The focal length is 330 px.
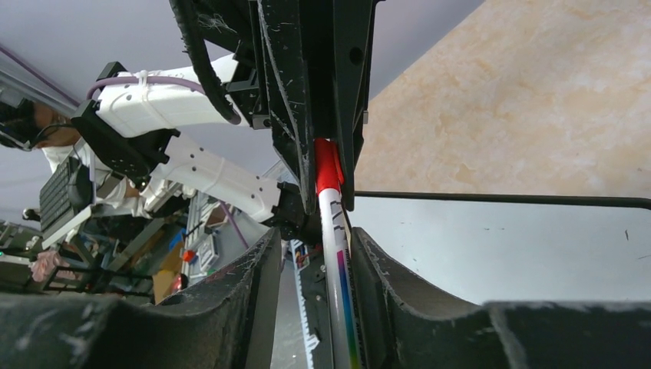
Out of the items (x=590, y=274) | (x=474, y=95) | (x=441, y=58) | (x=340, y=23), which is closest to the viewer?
(x=340, y=23)

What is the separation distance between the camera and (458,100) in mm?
592

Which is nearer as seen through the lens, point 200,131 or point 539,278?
point 539,278

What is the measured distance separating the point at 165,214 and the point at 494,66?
5.375ft

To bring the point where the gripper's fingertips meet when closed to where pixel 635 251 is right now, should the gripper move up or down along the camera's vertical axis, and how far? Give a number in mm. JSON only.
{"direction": "down", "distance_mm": 23}

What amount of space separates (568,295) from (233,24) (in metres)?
0.34

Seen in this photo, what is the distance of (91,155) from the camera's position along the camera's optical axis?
0.71 meters

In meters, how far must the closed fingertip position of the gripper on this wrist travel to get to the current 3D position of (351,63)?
0.09

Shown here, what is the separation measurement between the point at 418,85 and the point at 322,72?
1.803ft

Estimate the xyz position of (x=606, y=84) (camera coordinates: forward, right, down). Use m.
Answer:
(0.433, 0.371, -0.136)

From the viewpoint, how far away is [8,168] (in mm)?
2763

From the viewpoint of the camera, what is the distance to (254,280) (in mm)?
85

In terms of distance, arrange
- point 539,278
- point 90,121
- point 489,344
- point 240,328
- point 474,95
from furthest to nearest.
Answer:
point 474,95
point 90,121
point 539,278
point 240,328
point 489,344

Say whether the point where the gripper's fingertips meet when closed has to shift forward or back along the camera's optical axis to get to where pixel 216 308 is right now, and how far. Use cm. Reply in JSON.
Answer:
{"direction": "back", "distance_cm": 9.0}

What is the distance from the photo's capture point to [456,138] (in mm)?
558

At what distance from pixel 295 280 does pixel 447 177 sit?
1.155 ft

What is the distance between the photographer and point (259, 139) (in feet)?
2.82

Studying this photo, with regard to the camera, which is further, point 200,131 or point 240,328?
point 200,131

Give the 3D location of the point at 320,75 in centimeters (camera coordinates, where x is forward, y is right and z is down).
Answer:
(18.9, -0.3, -6.3)

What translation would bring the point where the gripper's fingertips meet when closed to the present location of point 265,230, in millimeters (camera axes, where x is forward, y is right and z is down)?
(673, -146, 87)

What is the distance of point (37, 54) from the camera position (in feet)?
2.10

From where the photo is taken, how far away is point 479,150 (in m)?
0.52

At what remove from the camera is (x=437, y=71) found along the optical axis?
0.66m

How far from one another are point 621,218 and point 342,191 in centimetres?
19.4

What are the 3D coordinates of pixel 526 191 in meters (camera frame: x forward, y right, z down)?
(0.443, 0.270, 0.006)

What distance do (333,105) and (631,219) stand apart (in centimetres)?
20.7

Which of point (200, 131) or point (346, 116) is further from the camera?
point (200, 131)
